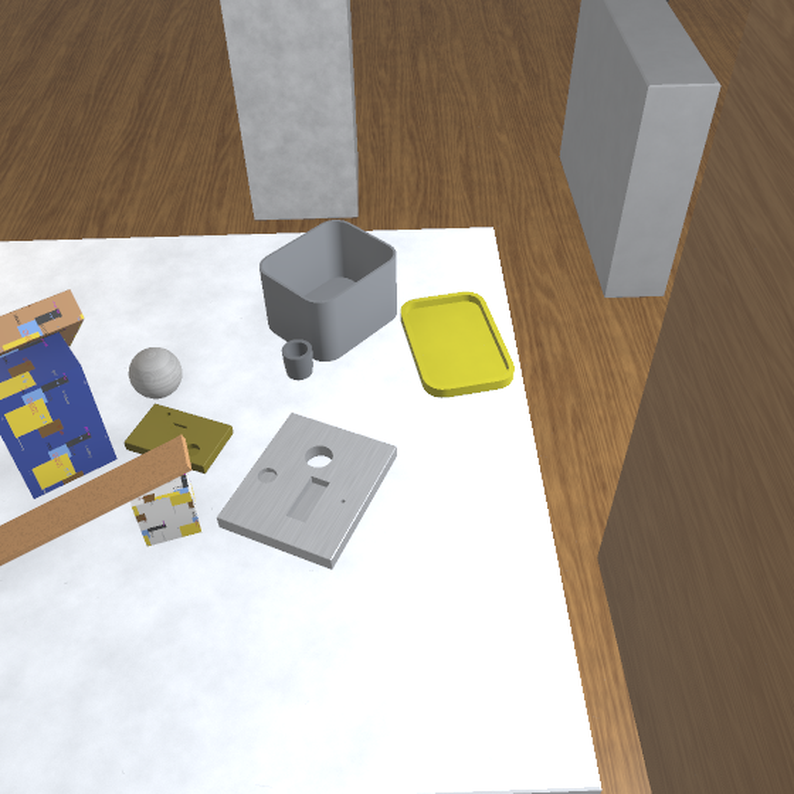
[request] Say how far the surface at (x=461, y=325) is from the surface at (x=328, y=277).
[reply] about 0.188 m
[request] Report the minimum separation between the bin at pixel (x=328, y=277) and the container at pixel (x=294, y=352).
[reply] about 0.008 m
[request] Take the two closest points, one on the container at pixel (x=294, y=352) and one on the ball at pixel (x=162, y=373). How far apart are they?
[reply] about 0.111 m
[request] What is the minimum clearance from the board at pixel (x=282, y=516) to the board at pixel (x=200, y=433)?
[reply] about 0.048 m
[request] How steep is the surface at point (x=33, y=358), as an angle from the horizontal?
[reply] about 0 deg
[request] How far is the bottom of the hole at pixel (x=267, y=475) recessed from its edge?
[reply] about 0.006 m
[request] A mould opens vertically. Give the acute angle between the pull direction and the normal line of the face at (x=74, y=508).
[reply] about 19 deg
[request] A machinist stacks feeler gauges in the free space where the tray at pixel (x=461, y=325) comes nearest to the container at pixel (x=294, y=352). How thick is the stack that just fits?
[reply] about 0.115 m
